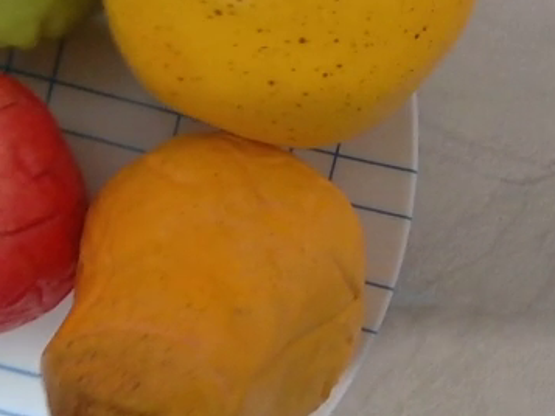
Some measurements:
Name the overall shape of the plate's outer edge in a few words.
Curved, like a circle
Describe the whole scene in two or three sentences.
Several colorful items that look like real or artificial fruit sit on a white plate with a blue line pattern. A wrinkled orange one is in front, with a speckled yellow one above it, a red one at the left and a bit of something green in the upper left corner. The plate rests on a grayish, slightly creased-looking surface.
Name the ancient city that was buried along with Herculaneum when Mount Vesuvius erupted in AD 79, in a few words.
Pompeii
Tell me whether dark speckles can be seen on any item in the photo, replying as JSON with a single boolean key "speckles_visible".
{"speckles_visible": true}
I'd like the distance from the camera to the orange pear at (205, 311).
Close to 10 cm.
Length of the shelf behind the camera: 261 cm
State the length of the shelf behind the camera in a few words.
261 cm
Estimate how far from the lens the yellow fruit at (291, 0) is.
Roughly 10 cm from the viewpoint.
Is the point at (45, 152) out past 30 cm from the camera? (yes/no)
No.
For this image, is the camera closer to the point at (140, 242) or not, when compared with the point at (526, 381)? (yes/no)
Yes.
